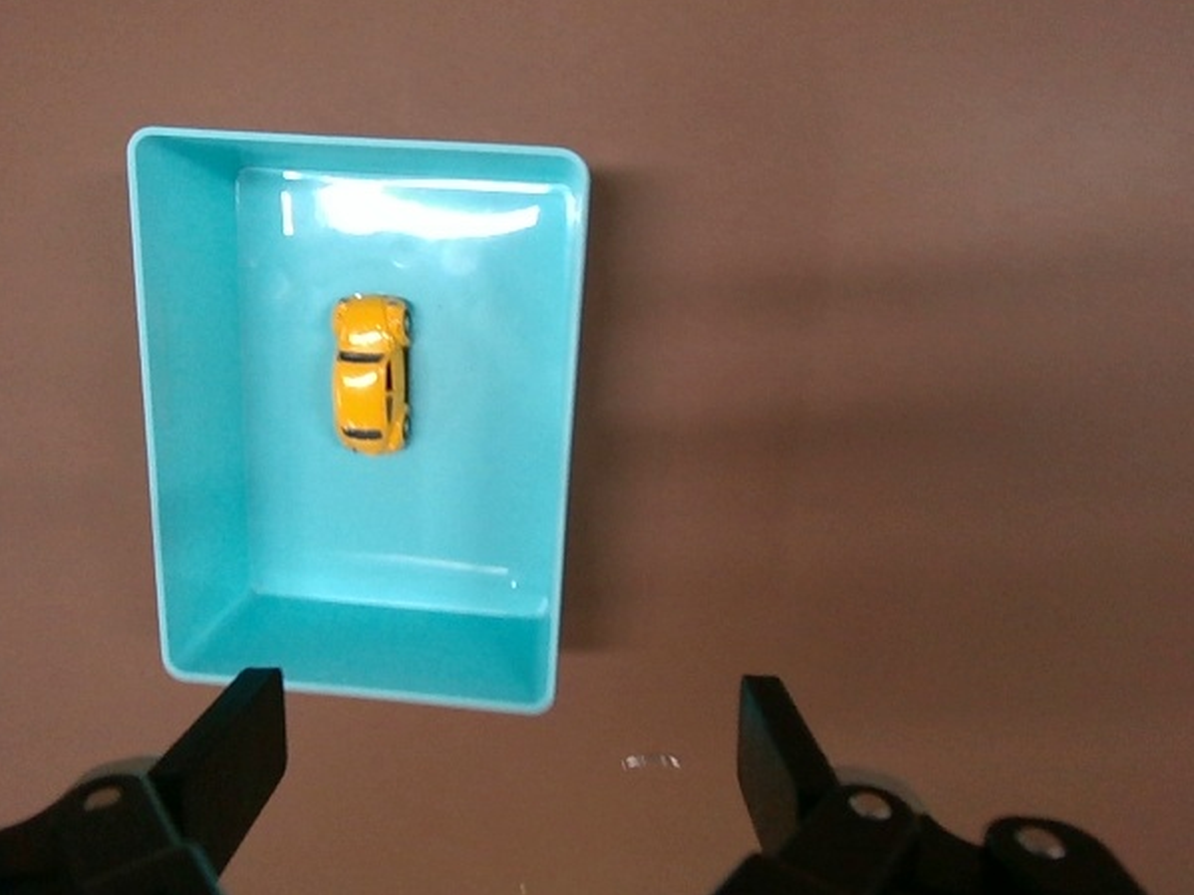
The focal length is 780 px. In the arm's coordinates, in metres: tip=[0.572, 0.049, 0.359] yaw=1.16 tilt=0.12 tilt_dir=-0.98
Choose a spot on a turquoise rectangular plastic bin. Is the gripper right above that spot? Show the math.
Turquoise rectangular plastic bin: at (389, 577)
Spot straight below the gripper: (583, 415)
Gap right in the picture ≈ -0.141 m
Gap up in the picture ≈ -0.118 m
Picture right, in the arm's axes = (cos(yaw), sin(yaw)) = (cos(1.16), sin(1.16)) = (0.399, 0.917)
Picture up, in the arm's axes = (-sin(yaw), cos(yaw)) = (-0.917, 0.399)
Move = gap right * picture right + gap up * picture up = -0.141 * (0.399, 0.917) + (-0.118) * (-0.917, 0.399) = (0.052, -0.176) m
New position = tip + move = (0.572, 0.049) + (0.052, -0.176) = (0.624, -0.127) m
Distance to move = sqrt(0.052^2 + (-0.176)^2) = 0.184 m
Lined up (within 0.02 m)? 0.184 >= 0.02, so no
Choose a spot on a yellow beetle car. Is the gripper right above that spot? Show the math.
Yellow beetle car: at (371, 323)
Spot straight below the gripper: (583, 415)
Gap right in the picture ≈ -0.130 m
Gap up in the picture ≈ 0.066 m
Picture right, in the arm's axes = (cos(yaw), sin(yaw)) = (cos(1.16), sin(1.16)) = (0.399, 0.917)
Picture up, in the arm's axes = (-sin(yaw), cos(yaw)) = (-0.917, 0.399)
Move = gap right * picture right + gap up * picture up = -0.130 * (0.399, 0.917) + 0.066 * (-0.917, 0.399) = (-0.112, -0.093) m
New position = tip + move = (0.572, 0.049) + (-0.112, -0.093) = (0.460, -0.044) m
Distance to move = sqrt((-0.112)^2 + (-0.093)^2) = 0.146 m
Lined up (within 0.02 m)? 0.146 >= 0.02, so no
